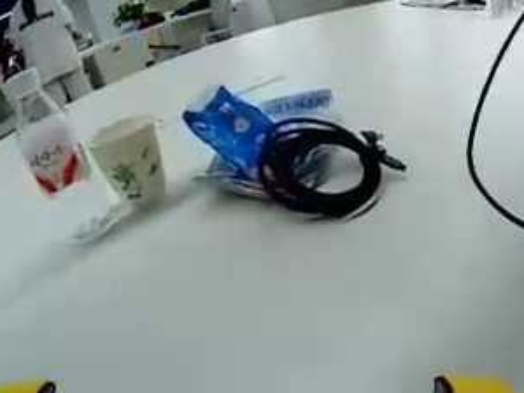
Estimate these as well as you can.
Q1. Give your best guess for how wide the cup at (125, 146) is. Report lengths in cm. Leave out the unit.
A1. 5.9

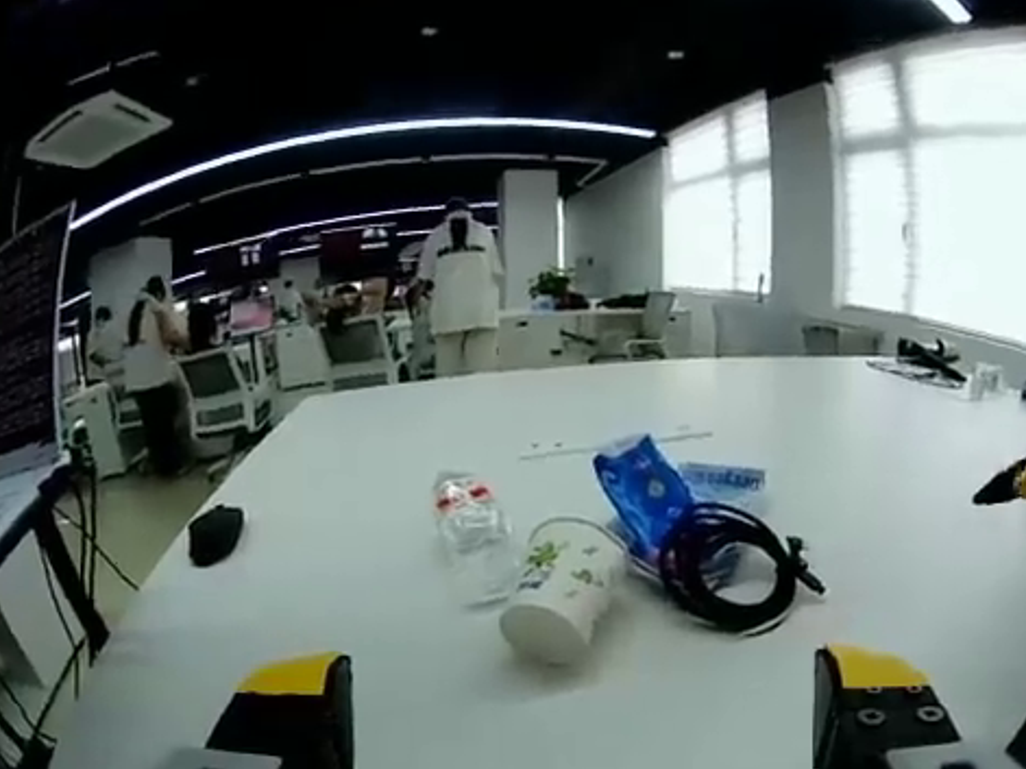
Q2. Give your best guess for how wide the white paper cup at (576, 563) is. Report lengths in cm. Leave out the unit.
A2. 5.6

